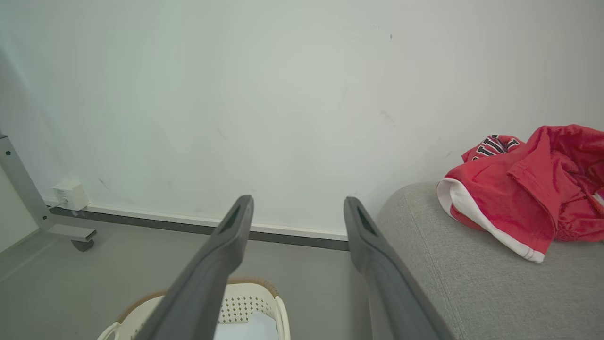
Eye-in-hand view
the spot at pixel [429, 30] z-depth:
44.4cm
the grey seat at [472, 278] camera distance:
25.2cm
lens-to-cream basket at [245, 307] distance:
51.1cm
the spot at pixel [286, 80] depth value:
53.4cm
depth reading for the spot at pixel [133, 63]:
56.7cm
